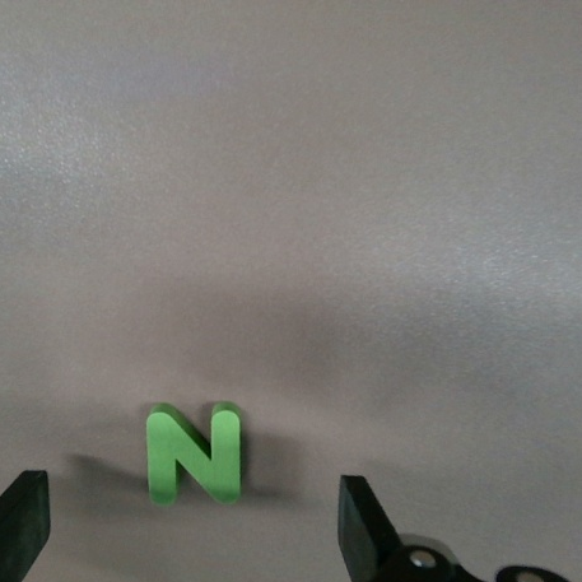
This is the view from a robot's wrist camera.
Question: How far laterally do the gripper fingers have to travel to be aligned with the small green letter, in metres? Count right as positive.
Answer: -0.005

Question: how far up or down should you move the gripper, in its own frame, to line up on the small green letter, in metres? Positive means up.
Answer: +0.020

